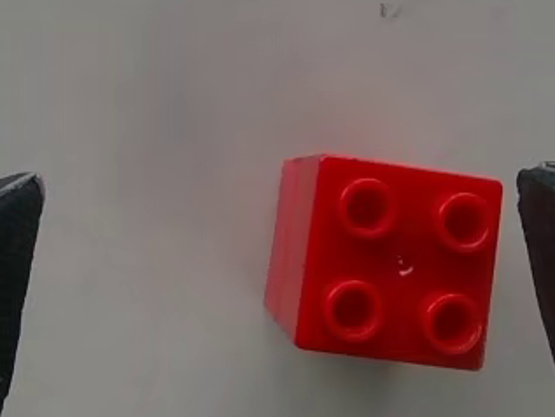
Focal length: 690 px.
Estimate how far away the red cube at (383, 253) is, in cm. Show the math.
Real size ≈ 3.0 cm
Edges: (370, 359), (394, 166)
Size in pixels = √((394 − 370)² + (359 − 166)²) = 194 px
Depth = focal length × real size / size in pixels = 690 × 3.0 / 194 = 10.7 cm
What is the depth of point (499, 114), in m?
0.140
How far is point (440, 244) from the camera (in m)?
0.108
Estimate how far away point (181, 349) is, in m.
0.130
